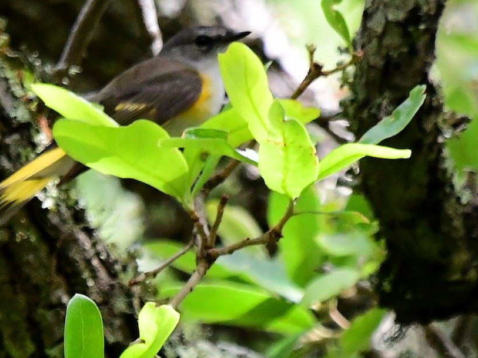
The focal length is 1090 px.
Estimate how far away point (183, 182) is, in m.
0.266
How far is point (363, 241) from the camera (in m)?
0.359
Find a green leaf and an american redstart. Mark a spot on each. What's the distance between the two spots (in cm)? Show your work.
Green leaf: at (241, 308), depth ≈ 35.0 cm
American redstart: at (126, 102), depth ≈ 38.9 cm
Difference across the image ≈ 7.7 cm
Depth difference = 38.9 - 35.0 = 3.9 cm
Total distance = √(difference across the image² + depth difference²) = √(7.7² + 3.9²) = 8.6 cm
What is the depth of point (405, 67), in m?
0.310
